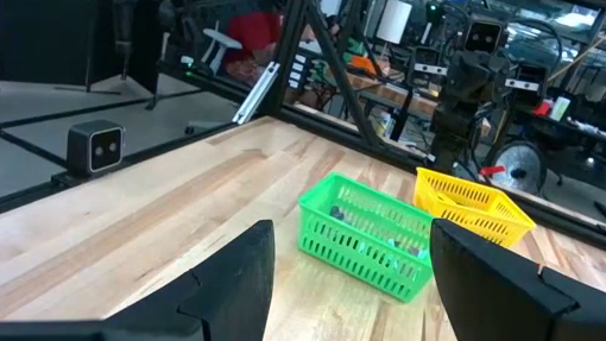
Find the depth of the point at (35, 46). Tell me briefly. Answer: Around 261.0 cm.
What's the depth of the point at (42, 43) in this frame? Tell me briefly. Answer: Approximately 263.7 cm.
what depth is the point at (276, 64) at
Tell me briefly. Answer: Depth: 76.5 cm.
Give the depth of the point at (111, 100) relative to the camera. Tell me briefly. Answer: The camera is 295.8 cm from the point at (111, 100).
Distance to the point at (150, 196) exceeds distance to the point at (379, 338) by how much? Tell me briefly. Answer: Close to 9.7 cm.
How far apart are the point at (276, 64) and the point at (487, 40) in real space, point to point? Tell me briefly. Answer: It comes to 39.2 cm.
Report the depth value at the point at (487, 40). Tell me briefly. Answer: Maybe 52.8 cm.
